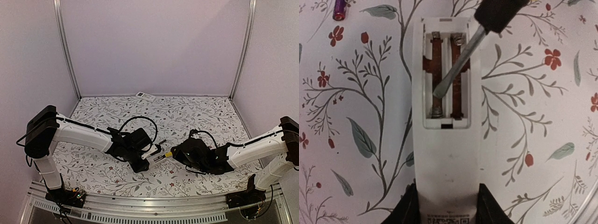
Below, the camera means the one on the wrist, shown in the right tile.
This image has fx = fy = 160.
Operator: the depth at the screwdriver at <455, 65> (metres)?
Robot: Looks like 0.078 metres.
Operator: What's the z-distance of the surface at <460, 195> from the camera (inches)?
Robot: Its depth is about 3.1 inches.
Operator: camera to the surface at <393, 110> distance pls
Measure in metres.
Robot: It's 0.098 metres away.
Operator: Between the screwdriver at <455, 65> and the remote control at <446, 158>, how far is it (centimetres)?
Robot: The distance is about 4.7 centimetres.
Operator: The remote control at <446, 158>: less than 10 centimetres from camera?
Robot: yes
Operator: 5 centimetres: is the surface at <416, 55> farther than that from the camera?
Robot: yes
